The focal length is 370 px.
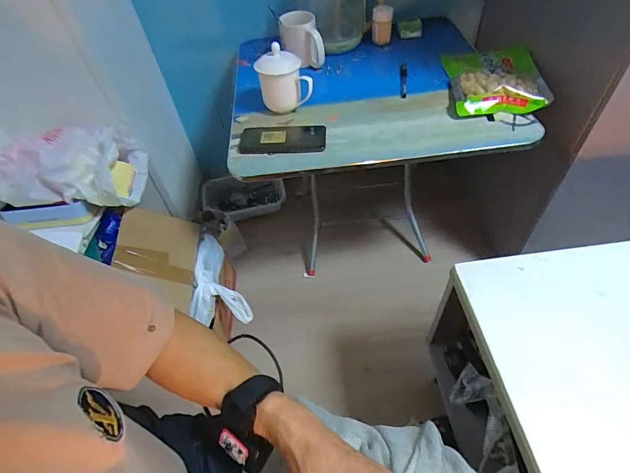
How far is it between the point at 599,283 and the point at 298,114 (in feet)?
1.949

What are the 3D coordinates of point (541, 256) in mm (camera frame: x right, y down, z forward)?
(352, 31, 568)

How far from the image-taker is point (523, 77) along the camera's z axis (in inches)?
28.48

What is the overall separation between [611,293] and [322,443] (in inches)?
19.63

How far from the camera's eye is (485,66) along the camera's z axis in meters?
0.787

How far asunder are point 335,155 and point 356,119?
0.101m

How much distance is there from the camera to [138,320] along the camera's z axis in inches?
13.60

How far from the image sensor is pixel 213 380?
365 millimetres

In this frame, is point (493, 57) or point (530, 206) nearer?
point (493, 57)

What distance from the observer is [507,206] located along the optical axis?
1051 millimetres

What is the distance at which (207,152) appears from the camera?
1.239 meters

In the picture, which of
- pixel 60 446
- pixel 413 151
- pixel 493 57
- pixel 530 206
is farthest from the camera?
pixel 530 206

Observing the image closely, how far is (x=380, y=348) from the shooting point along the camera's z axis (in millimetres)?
939

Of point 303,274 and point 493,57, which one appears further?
point 303,274

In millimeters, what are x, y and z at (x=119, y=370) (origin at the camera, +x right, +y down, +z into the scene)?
(-178, 123, 334)

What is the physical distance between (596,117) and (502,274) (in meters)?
0.365

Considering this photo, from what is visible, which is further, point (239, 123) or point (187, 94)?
point (187, 94)

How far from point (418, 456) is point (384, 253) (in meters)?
0.735

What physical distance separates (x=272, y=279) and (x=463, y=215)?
2.044ft

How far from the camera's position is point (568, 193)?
813 mm

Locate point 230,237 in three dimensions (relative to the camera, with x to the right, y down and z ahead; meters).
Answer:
(-0.252, 0.004, 1.096)

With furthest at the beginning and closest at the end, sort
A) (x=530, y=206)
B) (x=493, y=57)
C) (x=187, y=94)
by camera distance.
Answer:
(x=187, y=94) > (x=530, y=206) > (x=493, y=57)

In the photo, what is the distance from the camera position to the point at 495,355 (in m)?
0.582
